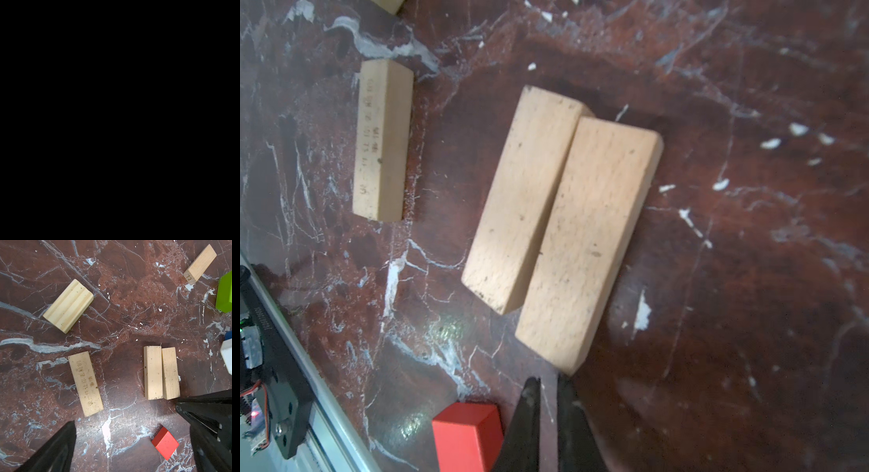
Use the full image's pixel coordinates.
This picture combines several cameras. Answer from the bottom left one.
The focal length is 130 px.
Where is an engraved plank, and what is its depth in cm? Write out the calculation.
Position in the image: (86, 384)
Endpoints: (77, 353), (94, 413)
Apparent size = √((94 − 77)² + (413 − 353)²) = 62 px
Physical size ≈ 7.6 cm
Distance = focal length × physical size ÷ apparent size = 130 × 7.6 ÷ 62 = 15.9 cm
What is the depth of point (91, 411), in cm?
16.8
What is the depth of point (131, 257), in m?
0.21
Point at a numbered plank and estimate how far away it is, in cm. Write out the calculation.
Position in the image: (200, 264)
Endpoints: (186, 281), (213, 249)
Apparent size = √((213 − 186)² + (281 − 249)²) = 42 px
Physical size ≈ 7.9 cm
Distance = focal length × physical size ÷ apparent size = 130 × 7.9 ÷ 42 = 24.5 cm
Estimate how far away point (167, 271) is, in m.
0.23
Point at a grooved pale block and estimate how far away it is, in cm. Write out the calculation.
Position in the image: (68, 306)
Endpoints: (53, 325), (85, 287)
Apparent size = √((85 − 53)² + (325 − 287)²) = 50 px
Physical size ≈ 6.1 cm
Distance = focal length × physical size ÷ apparent size = 130 × 6.1 ÷ 50 = 15.9 cm
